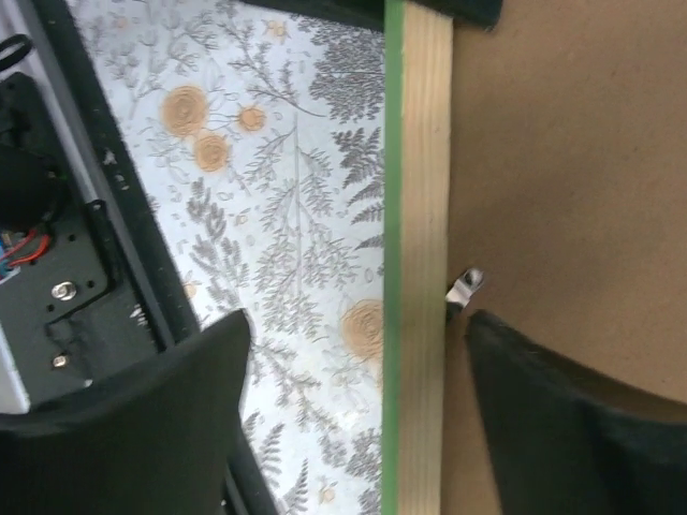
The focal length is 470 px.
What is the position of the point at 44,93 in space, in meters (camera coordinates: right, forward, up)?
(-0.246, 0.389, 0.135)

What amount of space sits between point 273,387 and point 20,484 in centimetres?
27.8

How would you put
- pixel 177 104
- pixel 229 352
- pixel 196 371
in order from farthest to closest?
pixel 177 104
pixel 229 352
pixel 196 371

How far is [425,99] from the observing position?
0.462 ft

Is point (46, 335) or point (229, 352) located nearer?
point (229, 352)

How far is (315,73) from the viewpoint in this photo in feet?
1.087

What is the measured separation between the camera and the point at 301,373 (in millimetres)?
321

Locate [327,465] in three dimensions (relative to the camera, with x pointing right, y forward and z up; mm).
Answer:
(-10, 313, -141)

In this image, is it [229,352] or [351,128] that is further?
[351,128]

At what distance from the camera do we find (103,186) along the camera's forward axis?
372 millimetres

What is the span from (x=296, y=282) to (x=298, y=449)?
11.4cm

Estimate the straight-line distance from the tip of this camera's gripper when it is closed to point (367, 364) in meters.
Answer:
0.170

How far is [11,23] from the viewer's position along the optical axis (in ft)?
1.312

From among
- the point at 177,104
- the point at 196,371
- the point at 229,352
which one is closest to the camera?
the point at 196,371

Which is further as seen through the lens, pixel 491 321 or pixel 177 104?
pixel 177 104

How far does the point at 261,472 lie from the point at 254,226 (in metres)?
0.174

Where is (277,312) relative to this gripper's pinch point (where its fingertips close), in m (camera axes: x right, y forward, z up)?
(-0.050, 0.179, -0.019)

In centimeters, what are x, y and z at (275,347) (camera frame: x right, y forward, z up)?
(-4.7, 32.6, -6.3)

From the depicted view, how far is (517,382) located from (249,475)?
11.11 inches

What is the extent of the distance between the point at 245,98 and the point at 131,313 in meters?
0.182

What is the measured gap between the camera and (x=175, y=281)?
35.0cm

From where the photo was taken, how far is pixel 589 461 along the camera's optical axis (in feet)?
0.220

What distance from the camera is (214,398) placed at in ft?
0.370

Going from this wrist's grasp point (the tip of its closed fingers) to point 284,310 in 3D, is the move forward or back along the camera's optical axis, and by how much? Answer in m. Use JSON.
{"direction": "forward", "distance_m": 0.177}

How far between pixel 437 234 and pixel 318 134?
0.199 m

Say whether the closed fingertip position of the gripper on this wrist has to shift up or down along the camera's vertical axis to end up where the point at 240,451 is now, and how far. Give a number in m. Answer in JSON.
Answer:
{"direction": "down", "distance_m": 0.118}

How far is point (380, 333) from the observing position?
0.310 m
